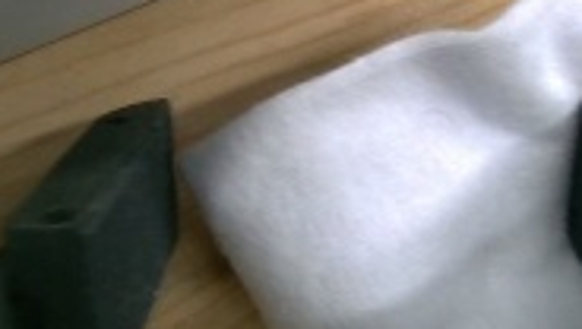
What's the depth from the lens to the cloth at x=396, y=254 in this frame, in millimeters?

~94 mm

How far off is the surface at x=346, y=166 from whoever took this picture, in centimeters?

~9.4 cm

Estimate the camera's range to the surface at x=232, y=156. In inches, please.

~3.7 in

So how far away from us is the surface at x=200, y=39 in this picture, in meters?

~0.145 m

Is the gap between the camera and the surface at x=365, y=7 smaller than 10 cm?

no

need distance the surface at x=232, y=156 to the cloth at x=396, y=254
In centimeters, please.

~2.6 cm

